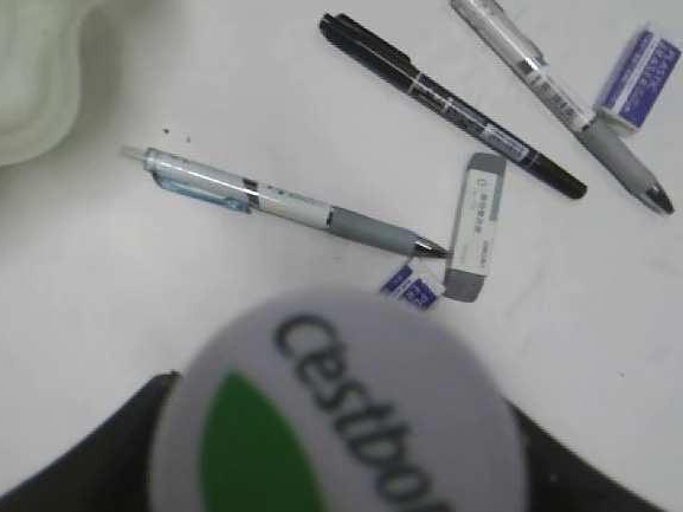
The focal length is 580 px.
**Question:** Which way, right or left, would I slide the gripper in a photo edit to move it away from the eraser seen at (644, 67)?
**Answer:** left

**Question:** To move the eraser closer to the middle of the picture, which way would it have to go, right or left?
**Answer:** left

